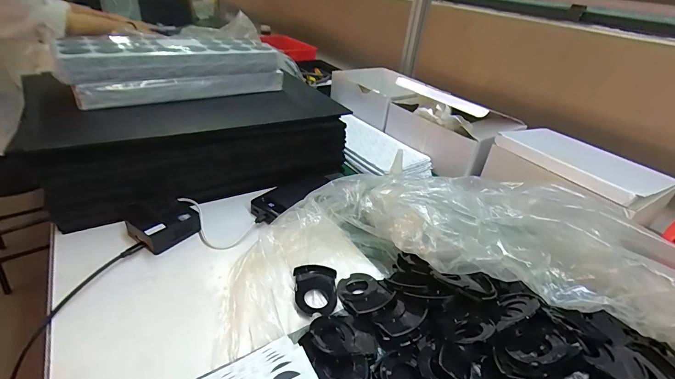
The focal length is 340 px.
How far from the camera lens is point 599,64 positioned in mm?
1274

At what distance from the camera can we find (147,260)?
1.539ft

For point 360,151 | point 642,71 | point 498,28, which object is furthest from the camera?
point 498,28

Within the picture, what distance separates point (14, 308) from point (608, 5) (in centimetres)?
255.2

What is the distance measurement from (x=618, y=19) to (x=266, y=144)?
1506mm

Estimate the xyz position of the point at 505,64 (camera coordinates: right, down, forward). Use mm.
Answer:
(744, -557, 1513)

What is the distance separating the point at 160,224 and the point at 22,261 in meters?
1.255

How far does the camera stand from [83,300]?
1.320 ft

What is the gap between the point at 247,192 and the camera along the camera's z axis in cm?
62.4

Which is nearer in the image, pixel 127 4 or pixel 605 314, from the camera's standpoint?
pixel 605 314

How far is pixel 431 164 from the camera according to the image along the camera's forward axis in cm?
74.7

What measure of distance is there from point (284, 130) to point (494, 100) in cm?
130.7

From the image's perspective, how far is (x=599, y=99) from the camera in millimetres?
1321

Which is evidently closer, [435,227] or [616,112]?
[435,227]

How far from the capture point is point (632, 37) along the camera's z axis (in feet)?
3.925

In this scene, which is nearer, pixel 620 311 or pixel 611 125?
pixel 620 311

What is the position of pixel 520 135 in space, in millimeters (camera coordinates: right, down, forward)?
(339, -101, 631)

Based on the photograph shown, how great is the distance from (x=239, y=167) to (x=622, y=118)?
147.8 centimetres

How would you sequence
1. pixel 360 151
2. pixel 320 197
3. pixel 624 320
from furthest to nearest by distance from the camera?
pixel 360 151, pixel 320 197, pixel 624 320

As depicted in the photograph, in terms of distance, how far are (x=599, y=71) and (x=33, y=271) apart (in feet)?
7.443

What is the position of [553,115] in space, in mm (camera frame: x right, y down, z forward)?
(904, -308, 1428)

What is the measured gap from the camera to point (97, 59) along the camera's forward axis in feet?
1.700

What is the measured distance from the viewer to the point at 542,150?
1.968ft
